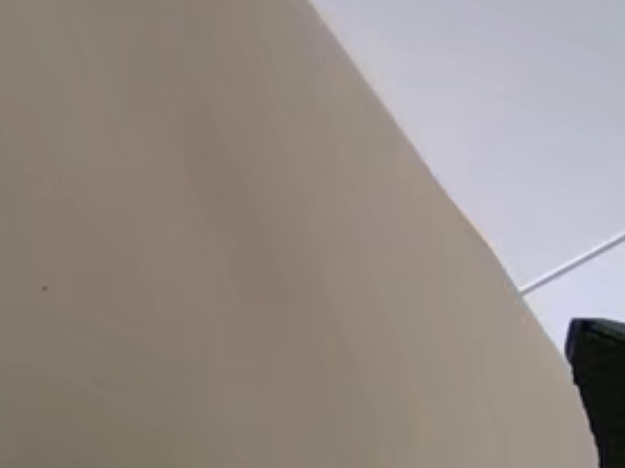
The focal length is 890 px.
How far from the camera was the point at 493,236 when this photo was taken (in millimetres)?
776

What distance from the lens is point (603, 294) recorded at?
29.10 inches

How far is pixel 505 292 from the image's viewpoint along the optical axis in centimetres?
74.4

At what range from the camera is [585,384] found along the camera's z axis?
10.6 centimetres

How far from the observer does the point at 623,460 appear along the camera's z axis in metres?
0.096

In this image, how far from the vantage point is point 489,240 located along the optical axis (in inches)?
30.57

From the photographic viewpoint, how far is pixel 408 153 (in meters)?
0.740
